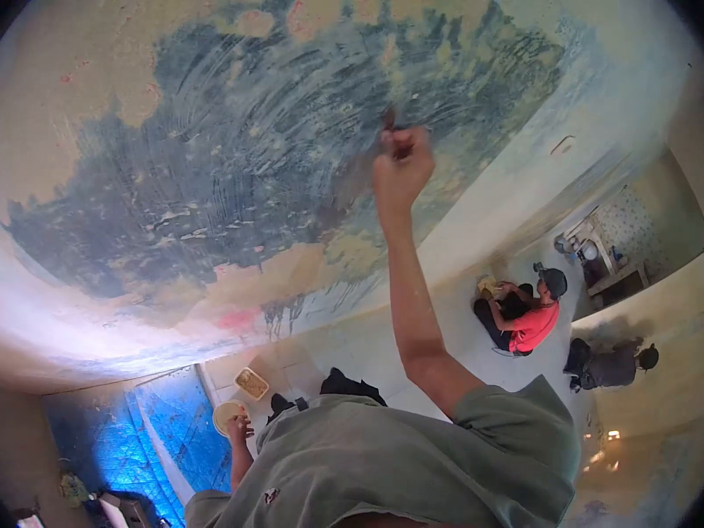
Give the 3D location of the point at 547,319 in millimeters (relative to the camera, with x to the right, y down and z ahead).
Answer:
(1278, 354, 1404)

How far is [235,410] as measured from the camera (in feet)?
3.42

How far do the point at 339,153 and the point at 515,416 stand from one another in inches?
14.67

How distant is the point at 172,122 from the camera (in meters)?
0.19

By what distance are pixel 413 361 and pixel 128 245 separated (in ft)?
1.54

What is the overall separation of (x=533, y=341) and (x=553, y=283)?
415 millimetres

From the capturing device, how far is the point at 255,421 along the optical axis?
3.497 ft

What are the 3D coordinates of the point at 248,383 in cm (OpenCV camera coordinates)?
(-54.2, 62.8, 125.0)

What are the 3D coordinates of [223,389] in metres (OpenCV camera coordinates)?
(-0.689, 0.671, 1.229)

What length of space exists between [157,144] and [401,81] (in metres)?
0.27

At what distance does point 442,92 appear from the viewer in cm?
28.1

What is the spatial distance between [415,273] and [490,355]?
1798 millimetres

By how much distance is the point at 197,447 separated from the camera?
1.02m

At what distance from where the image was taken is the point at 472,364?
180.4 cm

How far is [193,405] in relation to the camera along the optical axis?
44.01 inches

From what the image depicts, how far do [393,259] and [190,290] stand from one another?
0.43 meters

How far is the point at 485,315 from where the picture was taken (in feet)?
5.70

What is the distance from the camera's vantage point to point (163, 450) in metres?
0.94
